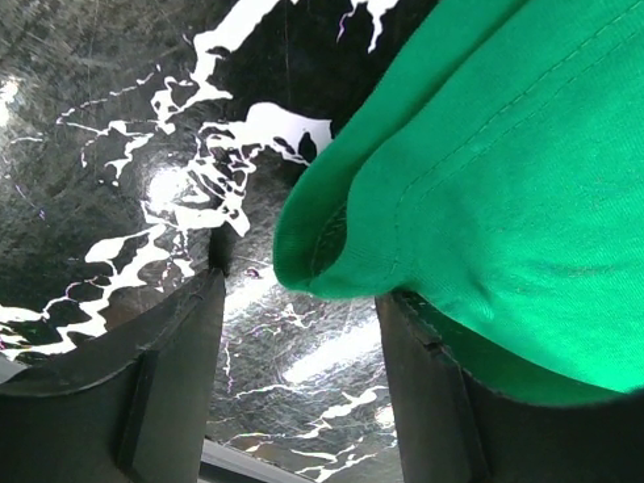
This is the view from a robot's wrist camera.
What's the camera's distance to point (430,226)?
~13 centimeters.
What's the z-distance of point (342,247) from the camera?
~14 centimeters.
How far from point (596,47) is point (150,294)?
~14 centimeters.
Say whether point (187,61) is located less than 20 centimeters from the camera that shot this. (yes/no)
Yes.
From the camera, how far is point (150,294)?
~16 centimeters.
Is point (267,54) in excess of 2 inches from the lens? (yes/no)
Yes.
